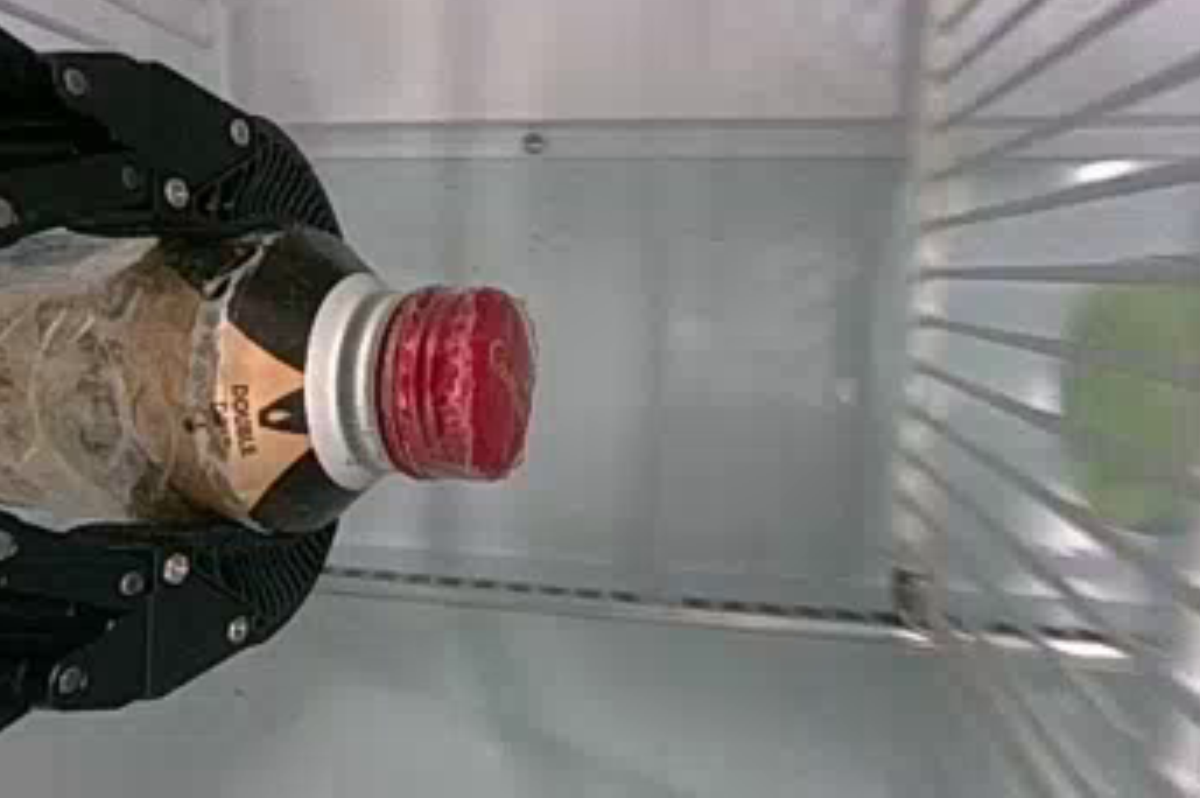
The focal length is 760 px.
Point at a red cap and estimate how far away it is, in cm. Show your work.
Pixel: (460, 337)
Endpoints: (456, 292), (456, 477)
Span in pixels = 477 - 292 = 185 px
Physical span ~ 3.7 cm
Depth = focal length * physical span / span in pixels = 760 * 3.7 / 185 = 15.2 cm
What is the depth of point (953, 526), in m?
0.257
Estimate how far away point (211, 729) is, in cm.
21.3
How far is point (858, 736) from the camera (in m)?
0.215
